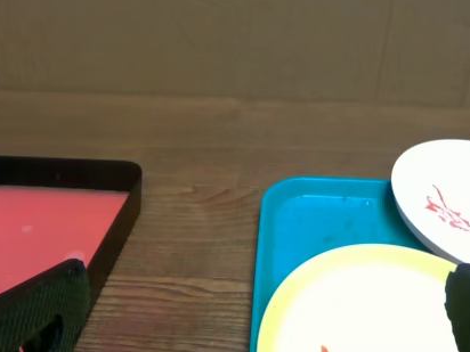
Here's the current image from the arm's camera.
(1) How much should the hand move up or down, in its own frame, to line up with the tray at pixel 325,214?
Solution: down by 146 mm
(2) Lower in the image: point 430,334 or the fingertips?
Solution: point 430,334
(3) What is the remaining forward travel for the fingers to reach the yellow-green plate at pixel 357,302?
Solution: approximately 129 mm
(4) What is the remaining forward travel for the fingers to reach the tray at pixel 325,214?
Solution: approximately 228 mm
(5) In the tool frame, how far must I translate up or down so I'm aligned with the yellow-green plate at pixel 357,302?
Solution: down by 154 mm
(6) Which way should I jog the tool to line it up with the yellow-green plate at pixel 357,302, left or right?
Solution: right
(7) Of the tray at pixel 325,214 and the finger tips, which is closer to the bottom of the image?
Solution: the finger tips
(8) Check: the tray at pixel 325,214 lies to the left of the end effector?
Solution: nope
